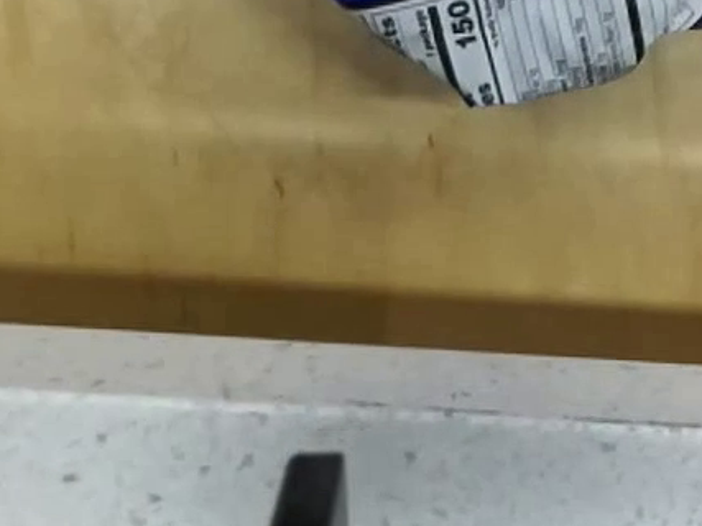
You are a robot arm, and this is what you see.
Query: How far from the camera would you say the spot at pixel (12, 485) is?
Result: It's about 23.6 cm away.
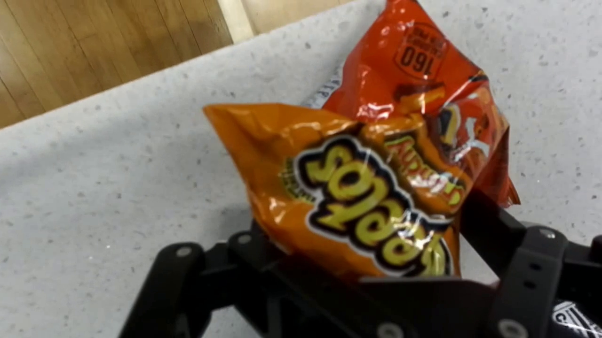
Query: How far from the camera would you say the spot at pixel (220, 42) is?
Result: It's about 93.4 cm away.
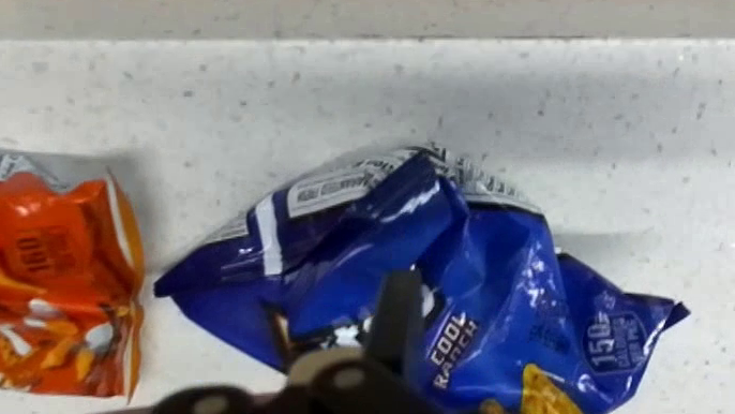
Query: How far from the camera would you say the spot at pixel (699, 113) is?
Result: It's about 23.7 cm away.
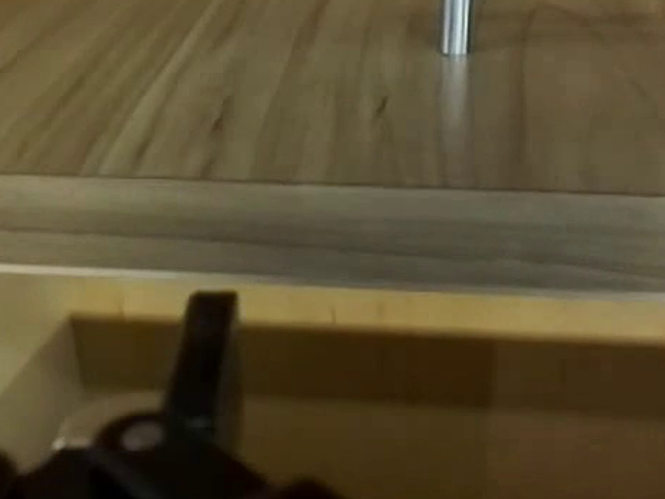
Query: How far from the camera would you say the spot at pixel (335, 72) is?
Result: It's about 24.1 cm away.
